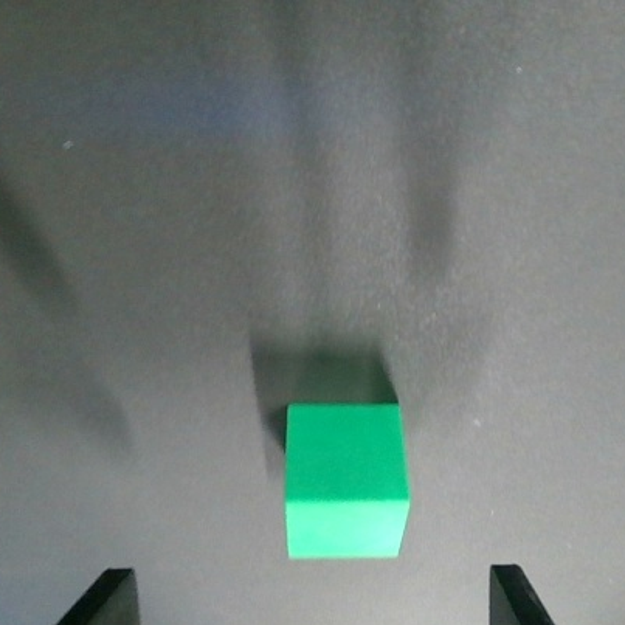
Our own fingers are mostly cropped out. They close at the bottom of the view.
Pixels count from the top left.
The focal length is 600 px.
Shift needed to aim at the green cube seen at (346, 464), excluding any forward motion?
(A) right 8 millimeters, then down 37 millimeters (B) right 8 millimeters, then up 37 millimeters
B
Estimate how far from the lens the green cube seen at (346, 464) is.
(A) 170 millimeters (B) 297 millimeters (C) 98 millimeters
A
